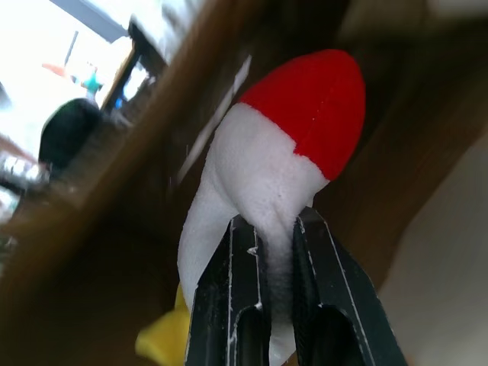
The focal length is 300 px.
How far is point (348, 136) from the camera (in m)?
0.086
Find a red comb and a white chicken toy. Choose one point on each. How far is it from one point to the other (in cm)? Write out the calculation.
Red comb: at (316, 110), depth ≈ 7.9 cm
White chicken toy: at (252, 191), depth ≈ 7.7 cm
Gap in the image plane ≈ 2.7 cm
Depth gap = 7.9 − 7.7 = 0.2 cm
Straight-line distance = √(gap in the image plane² + depth gap²) = √(2.7² + 0.2²) = 2.7 cm
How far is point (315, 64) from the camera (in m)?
0.088
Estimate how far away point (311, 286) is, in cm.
6.3
